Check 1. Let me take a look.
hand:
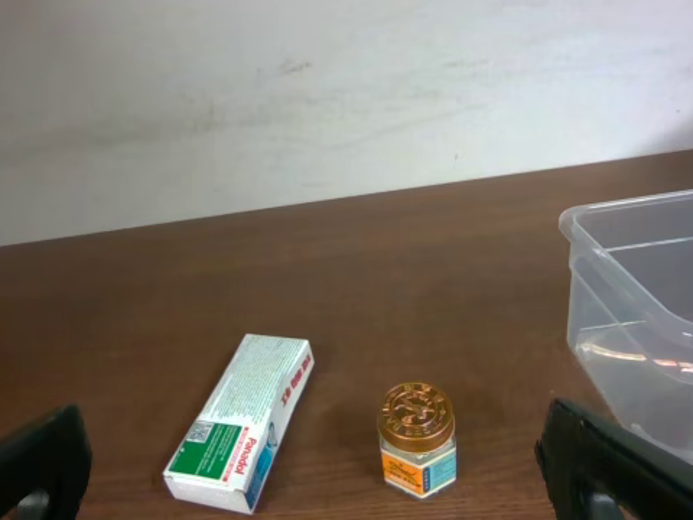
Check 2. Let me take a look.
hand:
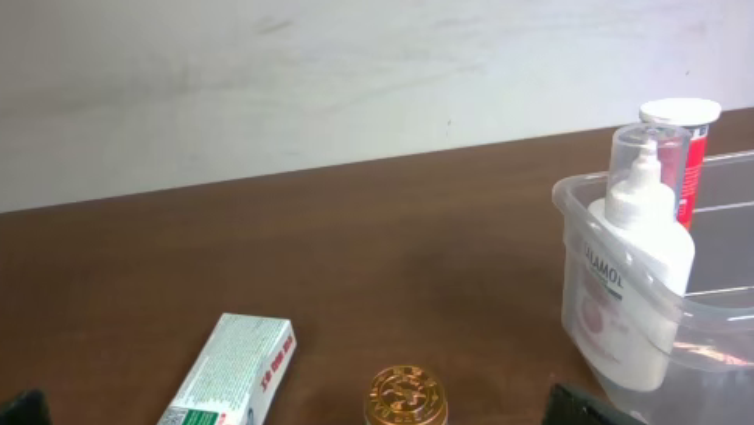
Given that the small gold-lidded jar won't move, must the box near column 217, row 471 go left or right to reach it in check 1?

right

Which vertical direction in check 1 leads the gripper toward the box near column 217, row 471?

down

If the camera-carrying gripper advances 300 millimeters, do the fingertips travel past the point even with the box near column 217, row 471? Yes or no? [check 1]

yes

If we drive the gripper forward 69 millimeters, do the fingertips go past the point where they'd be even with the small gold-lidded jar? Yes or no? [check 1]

no

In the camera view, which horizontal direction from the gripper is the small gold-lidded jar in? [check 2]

right

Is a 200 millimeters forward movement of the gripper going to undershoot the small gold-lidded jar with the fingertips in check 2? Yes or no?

no

